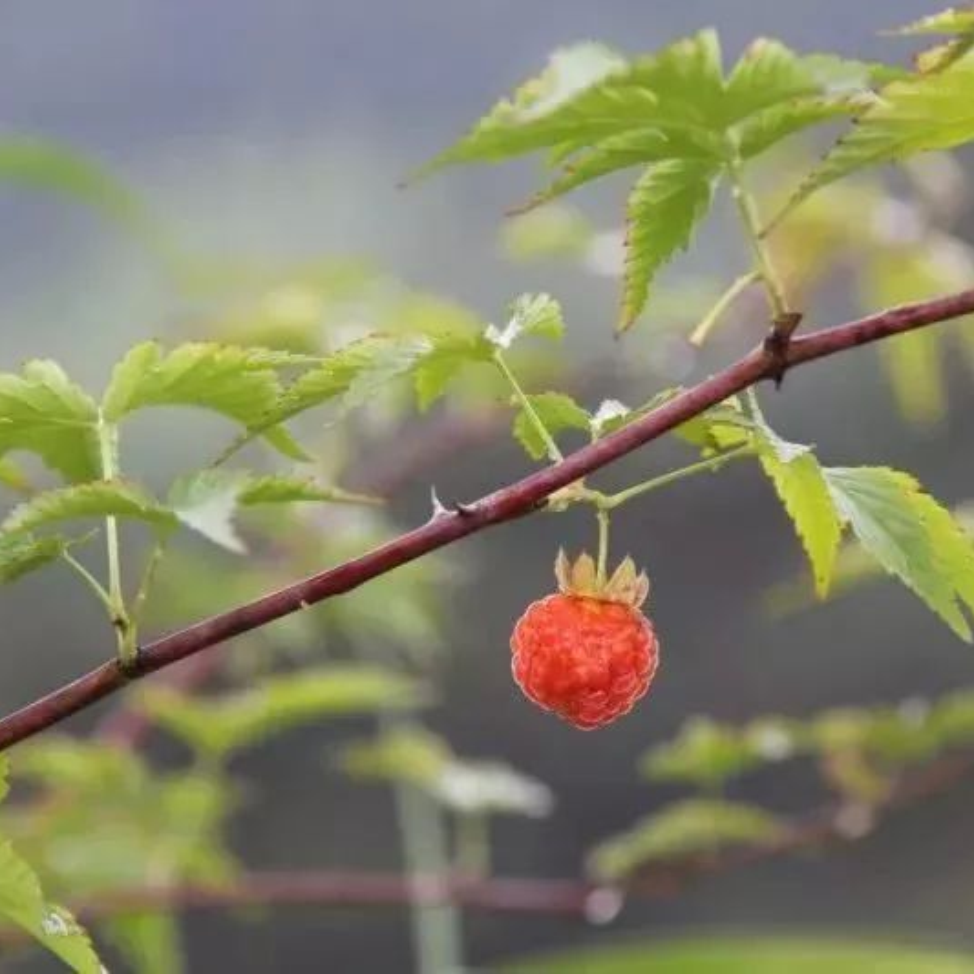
Q1. What distance is the fruit stem @ (671, 477) from the camera at (millimetres)? Roughly is fine.
A1. 243 mm

Q2. what is distance of the plant stem @ (114, 549) to the camera
Give it in millimetres. Roughly is fine.
A2. 250 mm

Q3. I need to know if the red raspberry @ (587, 645) is closer than 600 mm to the camera.
A3. yes

Q4. What depth does the camera see the berry sepal at (millimetres)? Roughly is fine.
A4. 265 mm

Q5. How far does the spot at pixel (97, 457) lie from the point of view of this shot (millimetres)? Roughly is fine.
A5. 256 mm

Q6. What's the range from the camera to the spot at pixel (673, 77) (millimetres)? Roughly is fine.
A6. 222 mm

